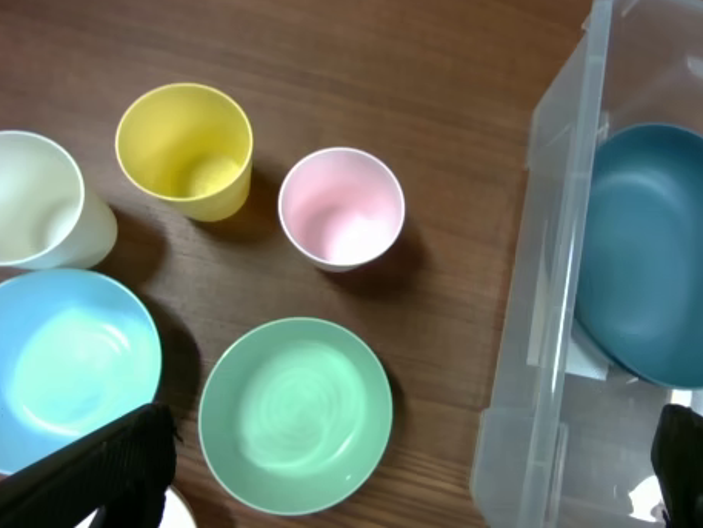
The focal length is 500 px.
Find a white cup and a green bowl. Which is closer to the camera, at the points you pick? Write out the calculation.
White cup: pixel (9, 197), depth ≈ 30.9 cm
Green bowl: pixel (297, 414), depth ≈ 35.3 cm
Compare the depths: 30.9 < 35.3
Closer to the camera: white cup
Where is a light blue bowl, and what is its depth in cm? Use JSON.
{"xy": [43, 370], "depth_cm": 32.6}
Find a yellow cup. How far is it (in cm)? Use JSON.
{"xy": [188, 148], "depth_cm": 35.8}
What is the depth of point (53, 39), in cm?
37.6
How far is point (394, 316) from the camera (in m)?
0.384
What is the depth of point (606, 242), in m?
0.420
